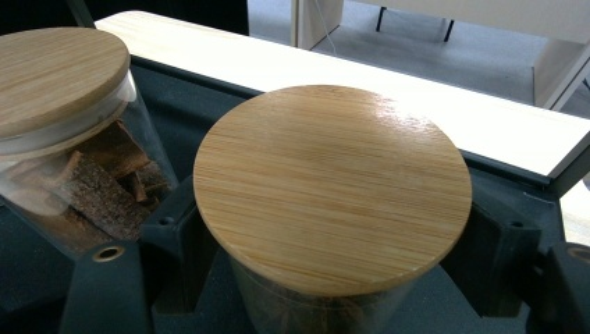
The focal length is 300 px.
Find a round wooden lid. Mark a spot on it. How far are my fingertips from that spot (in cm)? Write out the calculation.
Where the fingertips would meet: at (318, 184), depth ≈ 11.2 cm
Round wooden lid: at (333, 181), depth ≈ 6.1 cm
Forward = object depth − fingertip depth = 6.1 − 11.2 = -5.1 cm
Right of the fingertips ≈ -0.1 cm
Down from the fingertips ≈ -0.4 cm
Distance = √(forward² + right² + down²) = √((-5.1)² + (-0.1)² + (-0.4)²) = 5.1 cm
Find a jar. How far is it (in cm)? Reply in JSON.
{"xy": [86, 174], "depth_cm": 10.8}
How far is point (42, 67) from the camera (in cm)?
10.2
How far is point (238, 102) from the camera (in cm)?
23.8
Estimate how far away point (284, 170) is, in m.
0.063
